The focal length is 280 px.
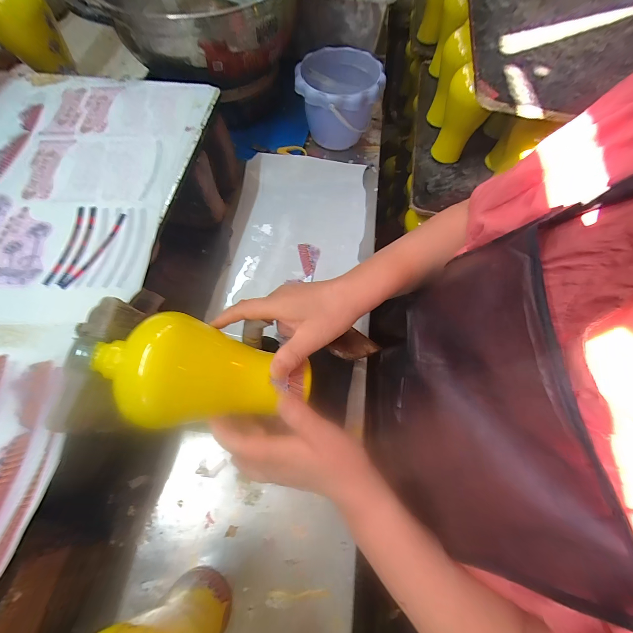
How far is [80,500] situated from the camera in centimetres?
32.3

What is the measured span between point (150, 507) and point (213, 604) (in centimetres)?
12.9

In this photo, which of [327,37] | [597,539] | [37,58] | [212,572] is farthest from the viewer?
[327,37]

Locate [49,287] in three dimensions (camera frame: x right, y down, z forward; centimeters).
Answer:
(-28.9, -3.1, 29.9)

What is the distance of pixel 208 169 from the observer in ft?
1.377

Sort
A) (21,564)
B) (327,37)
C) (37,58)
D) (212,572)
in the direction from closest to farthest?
(21,564) → (212,572) → (37,58) → (327,37)

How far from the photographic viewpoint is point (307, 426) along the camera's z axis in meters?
0.247

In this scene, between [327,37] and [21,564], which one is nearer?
[21,564]

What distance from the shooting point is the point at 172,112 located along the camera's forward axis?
0.402 metres

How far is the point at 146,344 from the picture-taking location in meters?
0.242

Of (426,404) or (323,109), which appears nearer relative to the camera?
(426,404)

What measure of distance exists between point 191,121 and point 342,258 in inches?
11.58

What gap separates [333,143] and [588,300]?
535 millimetres

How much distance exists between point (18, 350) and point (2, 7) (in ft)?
1.764

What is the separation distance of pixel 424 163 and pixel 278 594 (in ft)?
2.668

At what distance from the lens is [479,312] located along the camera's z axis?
223 millimetres

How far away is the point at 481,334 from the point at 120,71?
89.2 centimetres

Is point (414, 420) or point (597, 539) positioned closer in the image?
point (597, 539)

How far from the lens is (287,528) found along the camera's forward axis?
32.2cm

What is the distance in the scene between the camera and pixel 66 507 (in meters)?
0.317

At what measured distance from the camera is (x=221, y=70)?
17.54 inches

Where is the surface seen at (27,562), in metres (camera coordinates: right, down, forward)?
(-0.240, 0.204, 0.230)

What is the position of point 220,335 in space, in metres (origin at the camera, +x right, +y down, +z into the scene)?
(-0.097, 0.019, 0.277)
